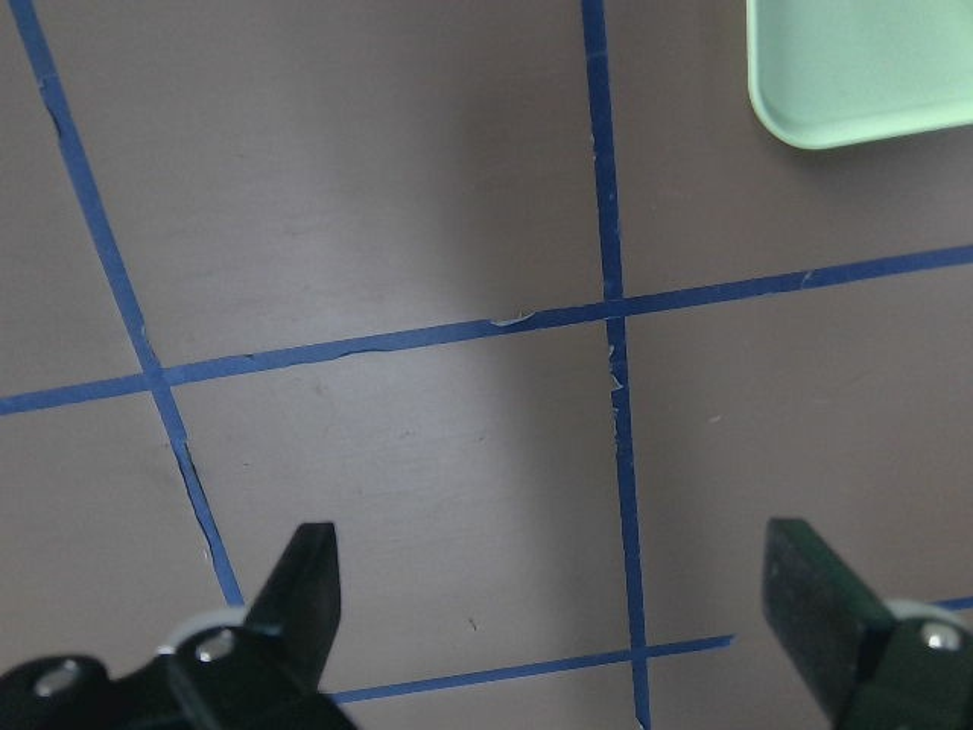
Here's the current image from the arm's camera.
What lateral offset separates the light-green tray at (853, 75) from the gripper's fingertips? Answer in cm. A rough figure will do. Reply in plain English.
For the light-green tray at (853, 75): 15 cm to the right.
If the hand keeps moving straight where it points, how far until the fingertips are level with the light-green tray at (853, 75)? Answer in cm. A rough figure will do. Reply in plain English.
Around 20 cm forward.
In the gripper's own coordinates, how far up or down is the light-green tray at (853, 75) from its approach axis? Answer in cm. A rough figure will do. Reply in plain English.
For the arm to point straight at the light-green tray at (853, 75), its up/down shift in the gripper frame is 13 cm up.
